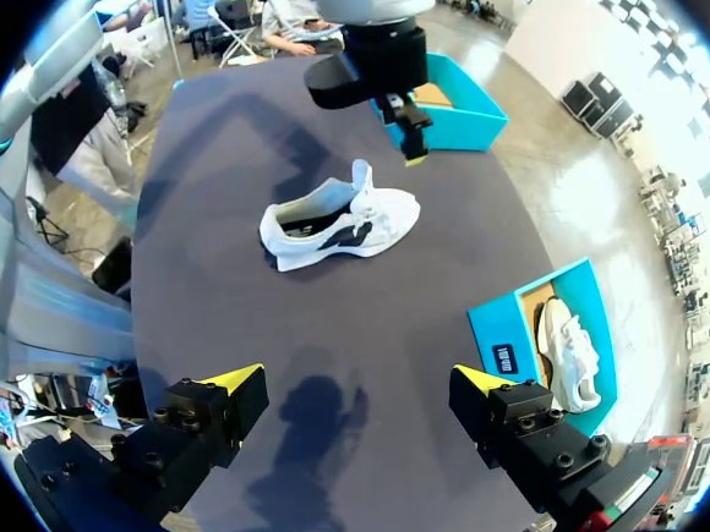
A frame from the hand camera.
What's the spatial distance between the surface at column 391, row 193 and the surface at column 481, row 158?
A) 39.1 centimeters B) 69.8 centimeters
A

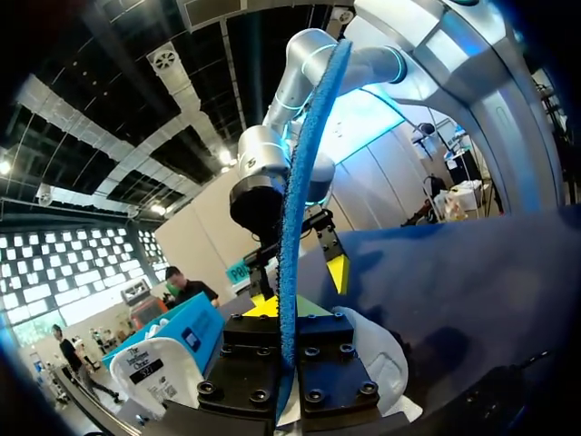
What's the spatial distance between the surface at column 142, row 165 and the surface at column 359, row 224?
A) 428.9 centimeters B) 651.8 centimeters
B

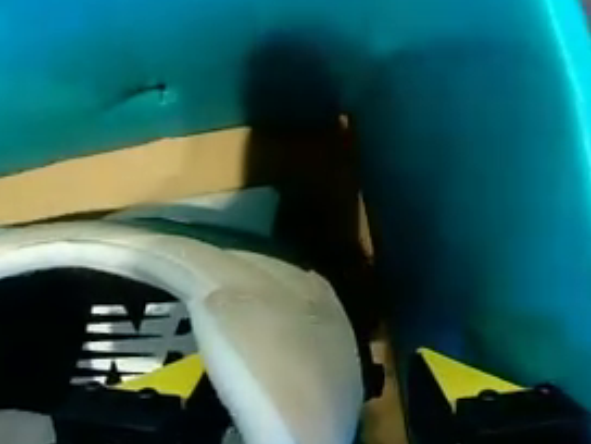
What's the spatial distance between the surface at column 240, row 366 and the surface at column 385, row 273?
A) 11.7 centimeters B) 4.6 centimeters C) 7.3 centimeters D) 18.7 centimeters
A

